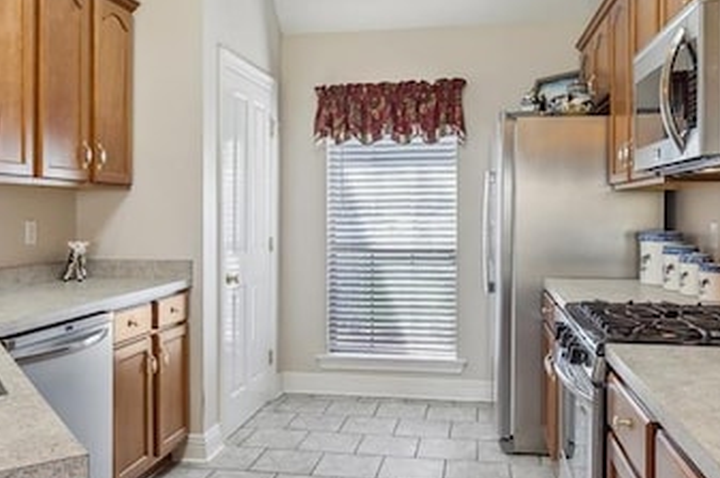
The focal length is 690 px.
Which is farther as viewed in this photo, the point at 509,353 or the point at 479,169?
the point at 479,169

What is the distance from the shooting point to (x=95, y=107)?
10.5ft

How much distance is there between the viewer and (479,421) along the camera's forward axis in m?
4.22

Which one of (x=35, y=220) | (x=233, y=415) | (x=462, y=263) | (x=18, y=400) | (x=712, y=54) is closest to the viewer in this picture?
(x=18, y=400)

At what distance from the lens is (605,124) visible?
3423 mm

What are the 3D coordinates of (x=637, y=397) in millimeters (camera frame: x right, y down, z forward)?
(608, 345, 1528)

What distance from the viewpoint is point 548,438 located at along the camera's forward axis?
3.39 meters

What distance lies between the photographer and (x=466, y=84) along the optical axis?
4584 mm

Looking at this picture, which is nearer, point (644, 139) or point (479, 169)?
point (644, 139)

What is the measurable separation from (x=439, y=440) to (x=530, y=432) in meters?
0.52

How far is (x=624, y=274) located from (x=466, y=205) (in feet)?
4.63

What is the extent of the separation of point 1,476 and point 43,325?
148 cm

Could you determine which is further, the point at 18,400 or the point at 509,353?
the point at 509,353

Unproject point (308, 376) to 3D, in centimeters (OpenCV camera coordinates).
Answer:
(-36, 95, 486)

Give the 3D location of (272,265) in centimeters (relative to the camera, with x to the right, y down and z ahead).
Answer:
(-59, 17, 464)

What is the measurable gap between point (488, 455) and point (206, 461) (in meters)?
1.44

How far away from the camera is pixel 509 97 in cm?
456

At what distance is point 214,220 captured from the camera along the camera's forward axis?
3578mm

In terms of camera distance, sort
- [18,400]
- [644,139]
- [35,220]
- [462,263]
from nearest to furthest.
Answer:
[18,400], [644,139], [35,220], [462,263]

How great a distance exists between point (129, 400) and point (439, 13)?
3103 millimetres

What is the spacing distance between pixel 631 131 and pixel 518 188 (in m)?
0.74

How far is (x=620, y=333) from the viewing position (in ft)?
6.31

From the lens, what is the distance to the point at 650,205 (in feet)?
11.3
